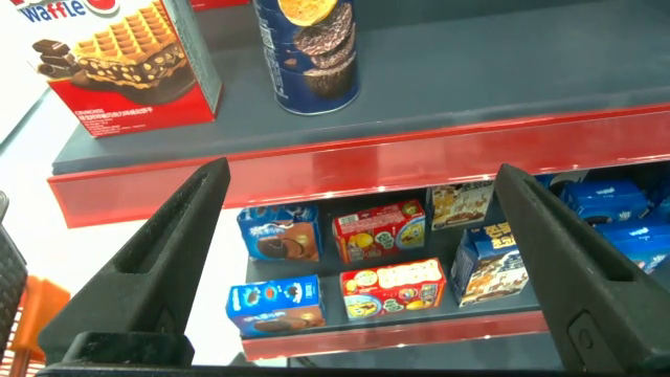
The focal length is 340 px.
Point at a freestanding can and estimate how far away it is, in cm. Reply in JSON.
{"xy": [308, 26], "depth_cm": 17.9}
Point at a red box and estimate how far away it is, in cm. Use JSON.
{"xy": [394, 288], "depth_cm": 43.5}
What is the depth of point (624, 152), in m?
0.215
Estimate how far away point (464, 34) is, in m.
0.271
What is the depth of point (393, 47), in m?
0.267
